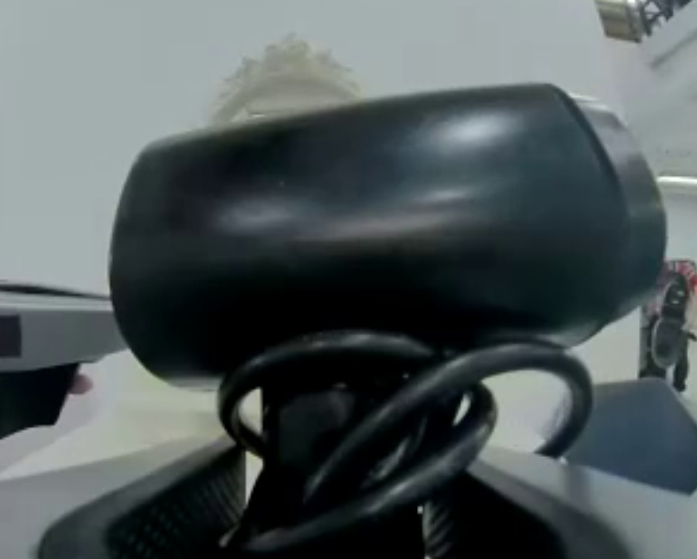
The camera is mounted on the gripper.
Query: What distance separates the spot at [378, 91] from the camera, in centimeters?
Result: Approximately 70.3 centimeters.
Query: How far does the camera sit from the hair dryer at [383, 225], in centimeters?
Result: Approximately 8.7 centimeters.
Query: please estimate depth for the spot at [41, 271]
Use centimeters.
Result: Approximately 76.7 centimeters.
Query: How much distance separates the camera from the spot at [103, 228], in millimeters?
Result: Approximately 766 millimeters.
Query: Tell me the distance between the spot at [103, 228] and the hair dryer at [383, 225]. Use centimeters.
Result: Approximately 91.6 centimeters.
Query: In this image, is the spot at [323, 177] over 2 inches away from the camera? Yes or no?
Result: Yes.
